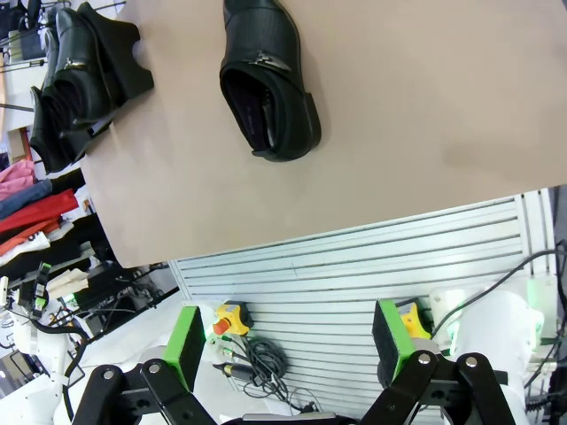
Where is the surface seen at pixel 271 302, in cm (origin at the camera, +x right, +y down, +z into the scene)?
(-2.9, 21.2, 80.9)

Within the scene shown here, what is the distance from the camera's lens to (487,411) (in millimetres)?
66

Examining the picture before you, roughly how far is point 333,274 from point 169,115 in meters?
0.461

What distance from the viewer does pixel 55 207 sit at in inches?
64.83

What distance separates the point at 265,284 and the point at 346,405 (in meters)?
0.432

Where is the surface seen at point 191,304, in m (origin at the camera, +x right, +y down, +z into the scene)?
(-0.309, 0.286, 1.042)

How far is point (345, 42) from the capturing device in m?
0.349

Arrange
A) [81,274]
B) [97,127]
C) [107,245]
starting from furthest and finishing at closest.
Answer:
[107,245] → [81,274] → [97,127]

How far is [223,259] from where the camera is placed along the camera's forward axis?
2.814 feet

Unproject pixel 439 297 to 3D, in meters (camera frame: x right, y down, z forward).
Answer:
(0.286, 0.141, 0.530)

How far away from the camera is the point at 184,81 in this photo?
51.9 cm

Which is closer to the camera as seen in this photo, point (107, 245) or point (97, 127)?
point (97, 127)

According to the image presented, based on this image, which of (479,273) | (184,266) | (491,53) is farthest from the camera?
(184,266)

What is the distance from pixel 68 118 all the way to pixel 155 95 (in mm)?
192

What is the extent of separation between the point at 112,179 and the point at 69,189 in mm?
1363

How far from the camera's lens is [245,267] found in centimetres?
81.8

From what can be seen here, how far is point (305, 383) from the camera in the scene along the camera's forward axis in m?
0.870

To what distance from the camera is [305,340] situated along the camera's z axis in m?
0.792

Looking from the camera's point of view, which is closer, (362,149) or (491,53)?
(491,53)

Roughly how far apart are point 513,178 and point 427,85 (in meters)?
0.144

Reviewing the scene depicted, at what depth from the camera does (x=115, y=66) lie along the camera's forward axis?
50.4 centimetres

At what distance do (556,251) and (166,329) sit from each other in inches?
46.80

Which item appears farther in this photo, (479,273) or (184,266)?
(184,266)
